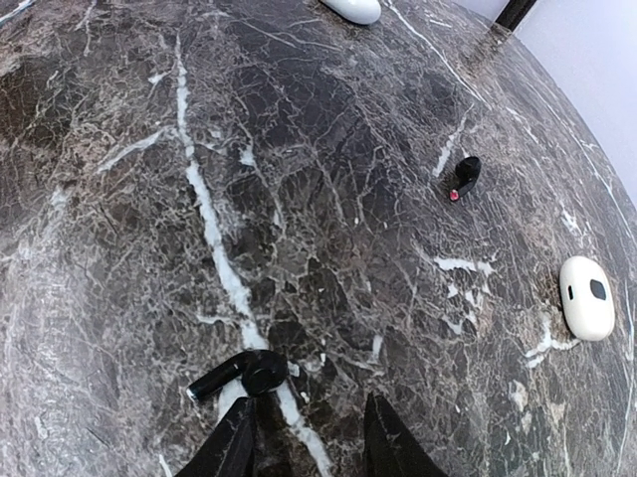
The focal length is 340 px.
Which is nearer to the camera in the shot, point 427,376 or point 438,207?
point 427,376

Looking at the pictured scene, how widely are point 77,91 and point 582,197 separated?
38.5 cm

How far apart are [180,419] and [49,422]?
0.045m

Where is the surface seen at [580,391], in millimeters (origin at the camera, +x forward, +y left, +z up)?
(142, -159, -89)

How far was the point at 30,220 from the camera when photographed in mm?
101

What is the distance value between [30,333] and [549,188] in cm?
32.3

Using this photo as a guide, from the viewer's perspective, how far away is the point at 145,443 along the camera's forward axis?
0.274ft

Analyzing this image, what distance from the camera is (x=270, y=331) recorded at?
113mm

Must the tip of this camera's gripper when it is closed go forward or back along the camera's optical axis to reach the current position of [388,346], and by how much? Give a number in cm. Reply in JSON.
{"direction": "forward", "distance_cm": 3.0}

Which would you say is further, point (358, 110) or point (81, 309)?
point (358, 110)

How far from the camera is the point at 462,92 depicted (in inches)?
9.50

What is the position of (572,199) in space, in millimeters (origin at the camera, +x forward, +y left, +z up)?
(231, -227, 35)

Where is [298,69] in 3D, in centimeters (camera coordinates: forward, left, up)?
(18.6, 0.7, 10.2)

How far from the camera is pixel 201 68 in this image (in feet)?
0.537

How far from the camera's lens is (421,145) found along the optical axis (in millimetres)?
186

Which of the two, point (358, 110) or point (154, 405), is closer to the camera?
point (154, 405)

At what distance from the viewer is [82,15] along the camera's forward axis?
162 millimetres

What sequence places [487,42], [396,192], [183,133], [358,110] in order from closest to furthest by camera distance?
[183,133]
[396,192]
[358,110]
[487,42]

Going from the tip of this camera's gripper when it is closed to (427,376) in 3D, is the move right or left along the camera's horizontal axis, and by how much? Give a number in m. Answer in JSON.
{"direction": "right", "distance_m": 0.046}

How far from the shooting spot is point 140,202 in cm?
12.0

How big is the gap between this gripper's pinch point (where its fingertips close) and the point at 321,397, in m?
0.014

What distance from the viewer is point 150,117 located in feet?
0.455

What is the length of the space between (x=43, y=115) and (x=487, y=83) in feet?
1.134

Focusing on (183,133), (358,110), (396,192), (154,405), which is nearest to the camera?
(154,405)

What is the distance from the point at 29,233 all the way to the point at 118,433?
0.080 meters

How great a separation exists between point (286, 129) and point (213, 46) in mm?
80

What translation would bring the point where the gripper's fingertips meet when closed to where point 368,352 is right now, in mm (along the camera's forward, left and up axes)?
(26, -22, 10)
